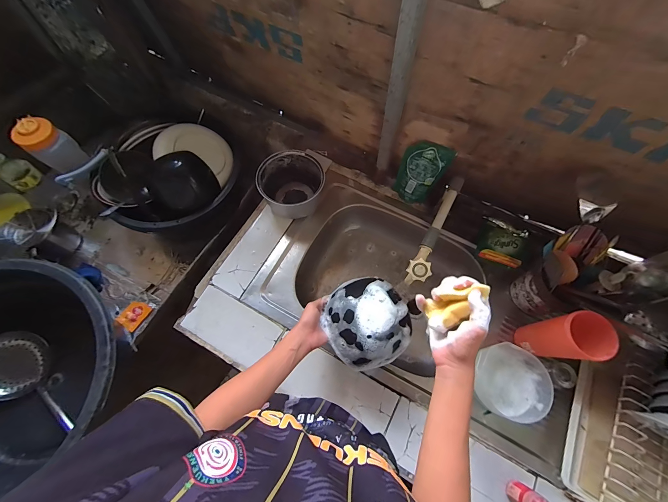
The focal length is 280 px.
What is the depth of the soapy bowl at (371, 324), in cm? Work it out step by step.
Opposite edges: (366, 276), (366, 370)
Physical span ≈ 18.7 cm
Apparent span = 370 − 276 = 94 px
Depth = focal length × physical span ÷ apparent span = 280 × 18.7 ÷ 94 = 55.7 cm
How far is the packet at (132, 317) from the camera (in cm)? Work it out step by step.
Opposite edges: (147, 303), (125, 329)
Physical span ≈ 10.2 cm
Apparent span = √((147 − 125)² + (329 − 303)²) = 34 px
Depth = focal length × physical span ÷ apparent span = 280 × 10.2 ÷ 34 = 84.0 cm
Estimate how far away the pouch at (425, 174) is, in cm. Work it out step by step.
Opposite edges: (442, 145), (403, 200)
Physical span ≈ 18.6 cm
Apparent span = √((442 − 403)² + (200 − 145)²) = 67 px
Depth = focal length × physical span ÷ apparent span = 280 × 18.6 ÷ 67 = 77.7 cm
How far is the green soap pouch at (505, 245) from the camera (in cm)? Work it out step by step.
Opposite edges: (479, 237), (525, 251)
Physical span ≈ 12.9 cm
Apparent span = √((525 − 479)² + (251 − 237)²) = 48 px
Depth = focal length × physical span ÷ apparent span = 280 × 12.9 ÷ 48 = 75.2 cm
